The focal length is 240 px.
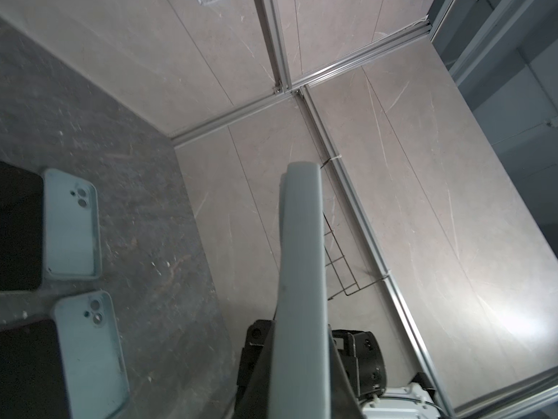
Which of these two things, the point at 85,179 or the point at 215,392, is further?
the point at 215,392

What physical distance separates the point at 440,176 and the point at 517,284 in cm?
35.0

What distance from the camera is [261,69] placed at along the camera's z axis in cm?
71.0

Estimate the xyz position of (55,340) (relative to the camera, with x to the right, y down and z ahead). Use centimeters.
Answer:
(-24.8, 13.6, 29.9)

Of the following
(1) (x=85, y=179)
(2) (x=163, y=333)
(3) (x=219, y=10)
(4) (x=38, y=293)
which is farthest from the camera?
(3) (x=219, y=10)

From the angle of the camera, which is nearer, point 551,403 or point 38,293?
point 38,293

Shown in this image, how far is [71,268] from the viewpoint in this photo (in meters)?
0.353

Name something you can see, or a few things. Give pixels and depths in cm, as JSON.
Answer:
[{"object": "matte pale blue-grey case", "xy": [300, 256], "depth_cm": 7.1}]

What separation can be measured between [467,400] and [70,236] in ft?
3.104

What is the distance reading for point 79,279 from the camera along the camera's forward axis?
0.359m

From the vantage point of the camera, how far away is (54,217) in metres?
0.355

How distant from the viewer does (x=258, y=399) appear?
0.061 metres

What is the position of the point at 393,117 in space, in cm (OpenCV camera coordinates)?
(38.0, -28.5, 75.6)

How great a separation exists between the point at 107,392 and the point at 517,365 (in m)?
0.922

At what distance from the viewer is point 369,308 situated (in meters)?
0.690

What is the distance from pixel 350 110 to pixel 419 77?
10.02 inches

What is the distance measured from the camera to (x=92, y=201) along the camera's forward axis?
1.400ft

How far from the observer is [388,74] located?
2.548ft
